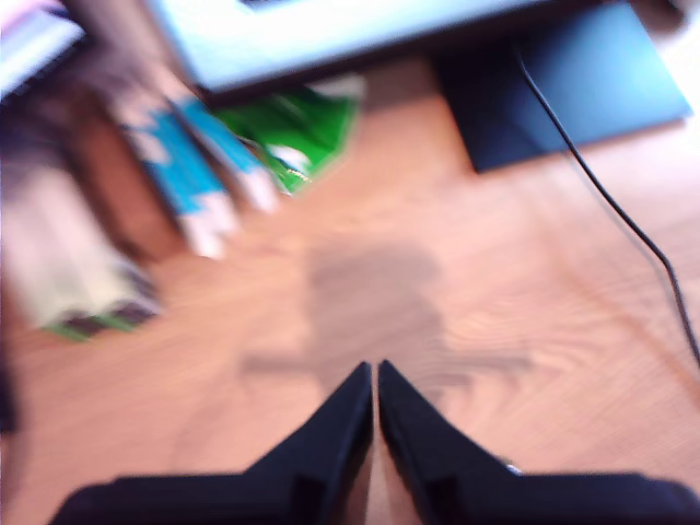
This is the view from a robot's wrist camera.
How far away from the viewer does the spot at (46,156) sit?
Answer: 18.1 in.
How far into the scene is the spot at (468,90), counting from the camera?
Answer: 18.7 in.
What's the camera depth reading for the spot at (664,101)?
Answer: 17.1 in.
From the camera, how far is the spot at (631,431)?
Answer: 12.9 in.
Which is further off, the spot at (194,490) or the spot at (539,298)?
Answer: The spot at (539,298).
